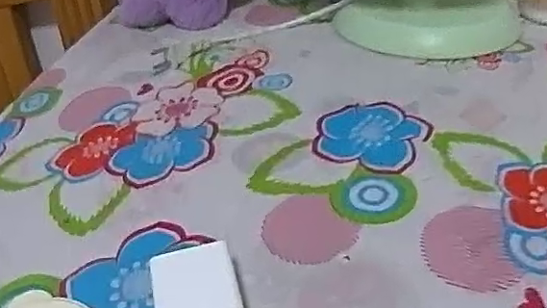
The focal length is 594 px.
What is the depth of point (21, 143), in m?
0.407
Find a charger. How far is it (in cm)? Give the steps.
Position in the image: (200, 304)
Edges: (152, 307), (242, 291)
Size in the image = √((242 - 152)² + (307 - 291)²) = 91 px
True size ≈ 4.0 cm
Distance from the camera = focal length × true size / size in the image = 594 × 4.0 / 91 = 26.1 cm
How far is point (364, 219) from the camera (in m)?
0.317
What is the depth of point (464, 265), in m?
0.288
